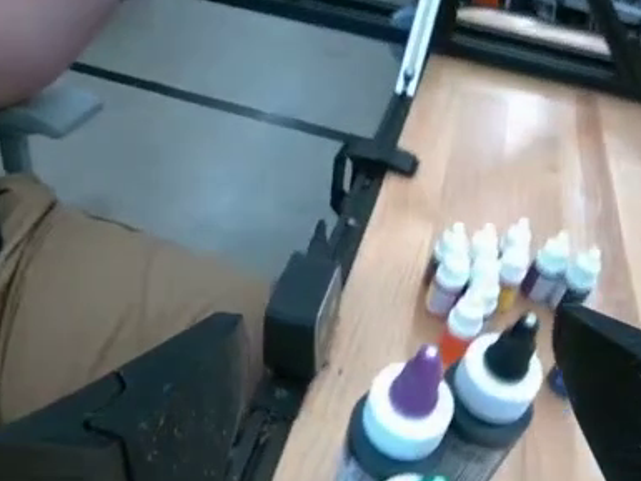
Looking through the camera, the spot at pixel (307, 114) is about 2005 mm away.
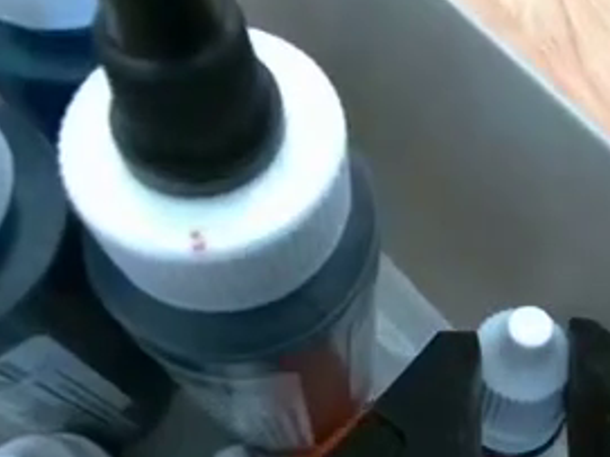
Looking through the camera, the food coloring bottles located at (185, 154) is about 68 mm away.
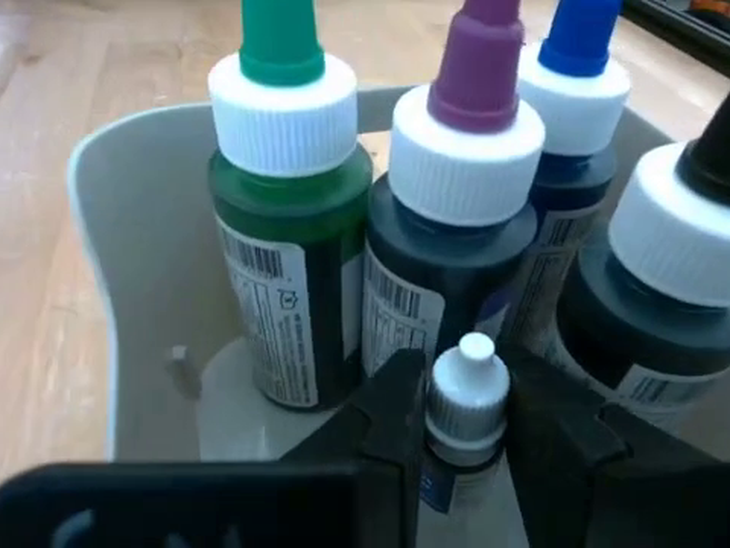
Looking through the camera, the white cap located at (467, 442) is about 90 mm away.
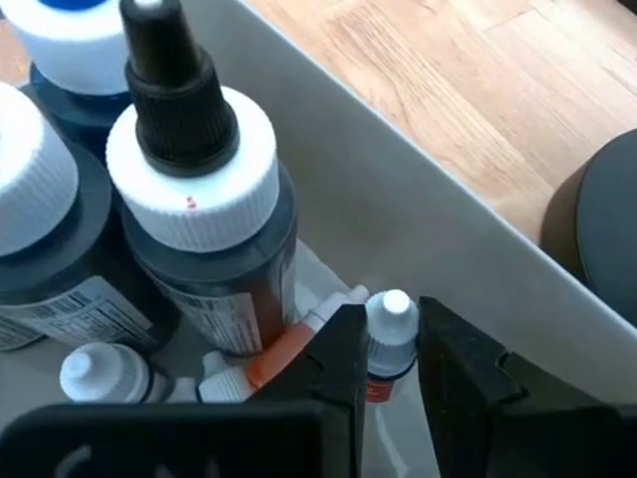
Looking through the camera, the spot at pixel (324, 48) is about 231 mm away.
